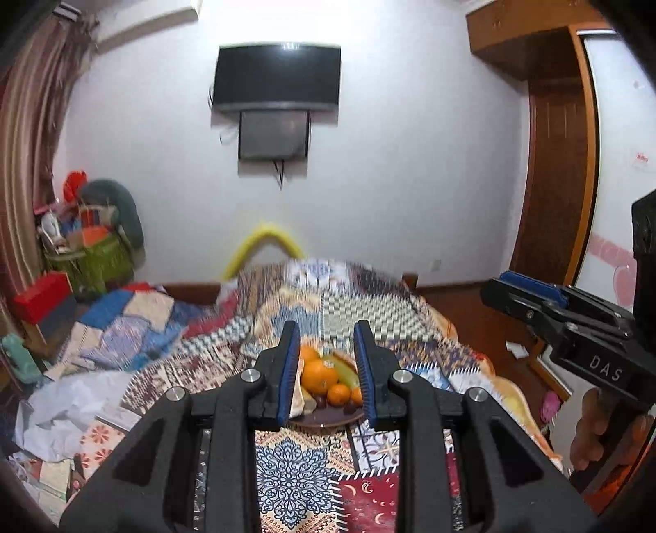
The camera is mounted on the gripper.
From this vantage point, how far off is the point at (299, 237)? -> ~1588 mm.
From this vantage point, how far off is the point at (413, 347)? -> ~523 mm.
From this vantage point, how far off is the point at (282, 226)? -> ~1539 mm.
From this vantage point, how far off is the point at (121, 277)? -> ~1217 mm.
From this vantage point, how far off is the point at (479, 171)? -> ~1624 mm.
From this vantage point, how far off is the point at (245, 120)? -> ~1183 mm.
